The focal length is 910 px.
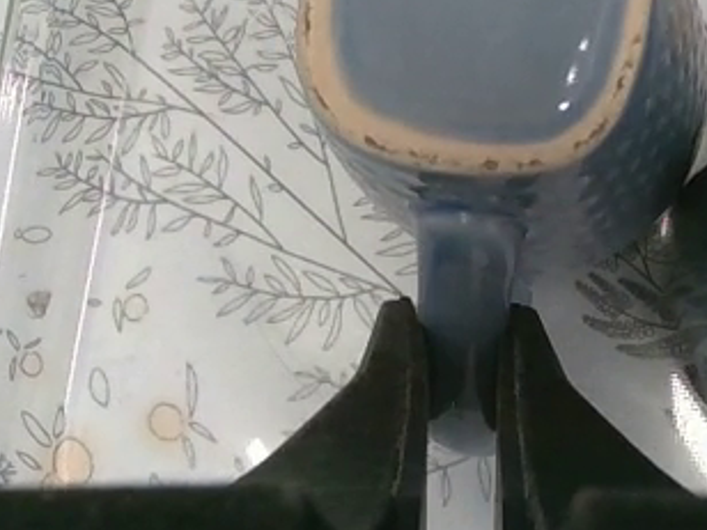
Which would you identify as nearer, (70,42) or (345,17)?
(345,17)

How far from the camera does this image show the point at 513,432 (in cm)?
9.3

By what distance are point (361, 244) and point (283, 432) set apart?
0.04m

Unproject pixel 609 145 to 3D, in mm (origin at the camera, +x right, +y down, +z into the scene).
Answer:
(31, -14, 106)

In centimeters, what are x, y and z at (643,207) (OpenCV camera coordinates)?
(4.5, -0.9, 13.7)

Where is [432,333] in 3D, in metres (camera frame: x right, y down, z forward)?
(0.011, 0.010, 0.128)

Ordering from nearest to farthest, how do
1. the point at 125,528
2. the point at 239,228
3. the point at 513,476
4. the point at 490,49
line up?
the point at 125,528, the point at 513,476, the point at 490,49, the point at 239,228

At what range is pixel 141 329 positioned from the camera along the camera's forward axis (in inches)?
8.35

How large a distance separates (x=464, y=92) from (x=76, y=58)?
5.46 inches

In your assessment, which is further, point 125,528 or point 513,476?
point 513,476

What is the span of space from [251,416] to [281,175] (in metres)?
0.05

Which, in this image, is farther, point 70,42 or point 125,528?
point 70,42

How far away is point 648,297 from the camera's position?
0.18 m

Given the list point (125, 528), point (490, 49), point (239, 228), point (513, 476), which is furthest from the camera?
point (239, 228)

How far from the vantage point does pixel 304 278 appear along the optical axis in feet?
0.67

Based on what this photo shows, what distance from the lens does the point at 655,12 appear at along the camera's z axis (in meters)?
0.10

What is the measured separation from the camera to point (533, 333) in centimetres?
12.8

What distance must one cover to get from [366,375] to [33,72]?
0.15 metres

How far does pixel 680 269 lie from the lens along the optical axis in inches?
6.76

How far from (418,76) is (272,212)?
0.334 feet

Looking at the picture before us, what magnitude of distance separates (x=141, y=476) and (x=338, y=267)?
0.06 meters

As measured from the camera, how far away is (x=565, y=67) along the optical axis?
0.10 m

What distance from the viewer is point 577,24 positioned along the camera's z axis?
102mm
